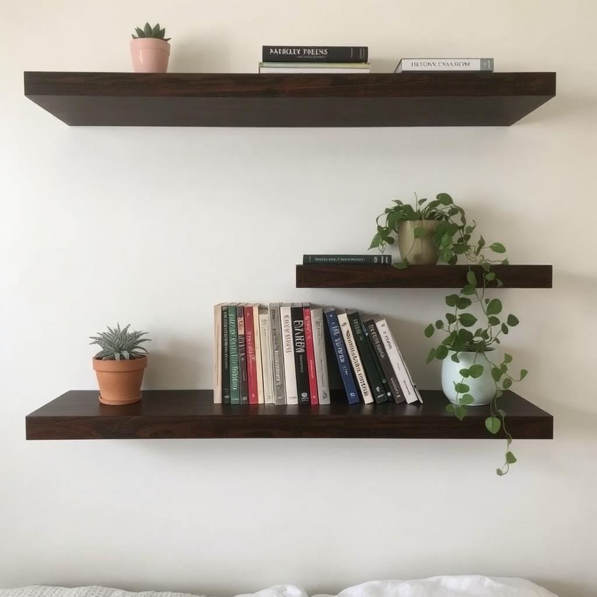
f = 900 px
What's the straight distance from the ceramic plant pot at (474, 383) over to the pink ceramic pot at (150, 55) (m)? 0.92 meters
gripper aperture needed for the terracotta pot at (120, 379) (m)? 0.10 meters
For my lab report, what is the width of the pink ceramic pot at (150, 55) (m)? 0.07 meters
Can you tell whether the ceramic plant pot at (474, 383) is broader than 0.05 meters? Yes
